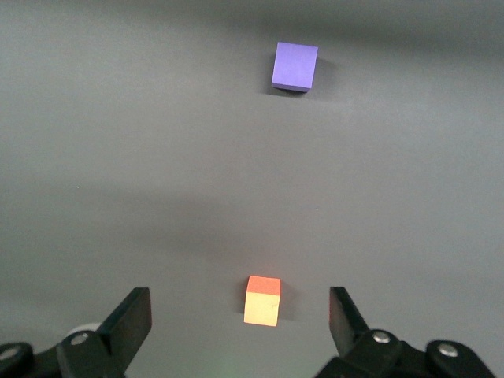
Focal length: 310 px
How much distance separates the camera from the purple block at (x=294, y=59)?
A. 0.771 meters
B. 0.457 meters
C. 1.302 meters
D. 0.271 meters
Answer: B.
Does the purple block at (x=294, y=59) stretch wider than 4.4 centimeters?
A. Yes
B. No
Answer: A.
